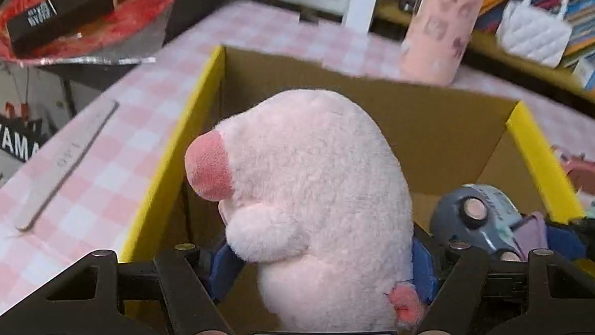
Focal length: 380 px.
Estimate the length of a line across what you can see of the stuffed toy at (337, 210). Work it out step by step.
True span ≈ 5.9 cm
Edge pixels: (255, 262), (401, 171)
Span in the image = √((401 - 255)² + (262 - 171)²) = 172 px
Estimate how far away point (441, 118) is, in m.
0.293
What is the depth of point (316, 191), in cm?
11.8
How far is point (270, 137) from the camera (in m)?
0.119
